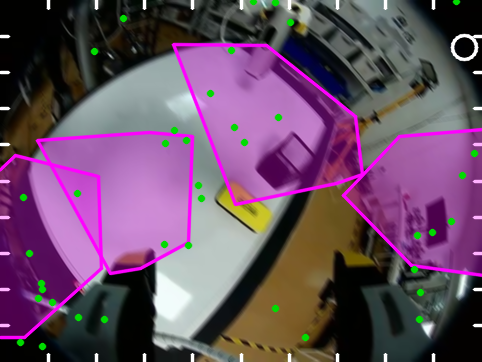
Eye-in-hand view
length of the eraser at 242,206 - 0.112 m
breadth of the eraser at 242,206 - 0.054 m
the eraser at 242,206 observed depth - 0.298 m
